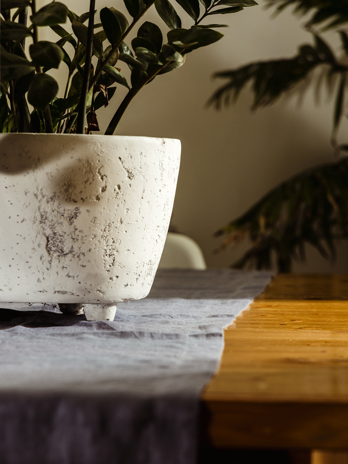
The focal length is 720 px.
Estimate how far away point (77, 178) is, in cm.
80.7
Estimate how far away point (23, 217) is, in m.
0.811
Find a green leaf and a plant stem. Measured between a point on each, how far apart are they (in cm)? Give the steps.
Green leaf: pixel (199, 37), depth ≈ 81.4 cm
Plant stem: pixel (117, 46), depth ≈ 86.9 cm
Offset across the image ≈ 9.8 cm
Depth offset = 86.9 - 81.4 = 5.5 cm
Distance = sqrt(offset across the image^2 + depth offset^2) = sqrt(9.8^2 + 5.5^2) = 11.2 cm
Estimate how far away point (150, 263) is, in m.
0.878
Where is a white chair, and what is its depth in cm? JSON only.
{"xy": [181, 253], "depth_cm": 192.9}
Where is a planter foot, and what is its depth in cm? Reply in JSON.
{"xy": [99, 311], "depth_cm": 87.2}
